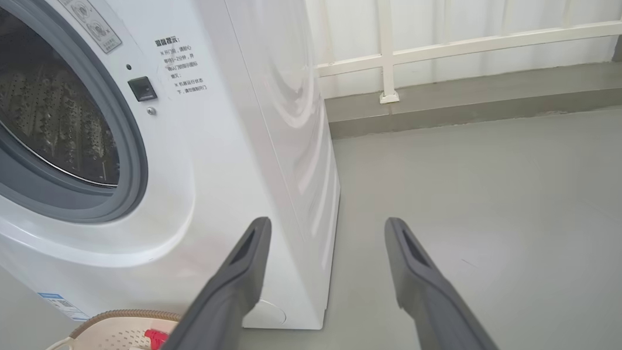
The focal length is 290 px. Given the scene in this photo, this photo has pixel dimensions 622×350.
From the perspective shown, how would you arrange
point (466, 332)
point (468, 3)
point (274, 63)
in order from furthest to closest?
point (468, 3) → point (274, 63) → point (466, 332)

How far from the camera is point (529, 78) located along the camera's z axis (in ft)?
3.60

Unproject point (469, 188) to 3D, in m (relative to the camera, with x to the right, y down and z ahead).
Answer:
(0.434, 0.036, 0.769)

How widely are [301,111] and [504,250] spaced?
50.8 cm

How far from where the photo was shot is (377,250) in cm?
65.7

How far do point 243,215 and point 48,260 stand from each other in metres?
0.41

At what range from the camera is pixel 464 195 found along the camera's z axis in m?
0.75

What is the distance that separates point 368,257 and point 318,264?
18.6 cm

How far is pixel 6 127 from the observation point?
1.516 feet

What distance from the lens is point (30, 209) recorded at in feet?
1.43

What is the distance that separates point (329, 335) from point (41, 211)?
0.52 metres

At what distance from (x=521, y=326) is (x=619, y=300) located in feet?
0.59

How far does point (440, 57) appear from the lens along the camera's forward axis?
3.974ft

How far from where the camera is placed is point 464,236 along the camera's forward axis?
0.64 metres

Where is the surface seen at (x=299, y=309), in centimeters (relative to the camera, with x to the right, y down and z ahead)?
(-1.9, 22.6, 46.0)

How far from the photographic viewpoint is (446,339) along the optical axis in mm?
59

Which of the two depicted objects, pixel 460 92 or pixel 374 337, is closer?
pixel 374 337

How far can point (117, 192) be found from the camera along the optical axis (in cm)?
38.2

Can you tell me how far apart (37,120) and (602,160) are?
136.0cm

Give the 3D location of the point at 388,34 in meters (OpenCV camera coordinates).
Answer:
(0.285, -0.512, 1.090)

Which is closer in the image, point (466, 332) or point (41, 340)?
point (466, 332)

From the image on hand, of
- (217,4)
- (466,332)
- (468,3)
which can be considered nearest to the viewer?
(466,332)

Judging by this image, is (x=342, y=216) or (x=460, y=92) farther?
(x=460, y=92)
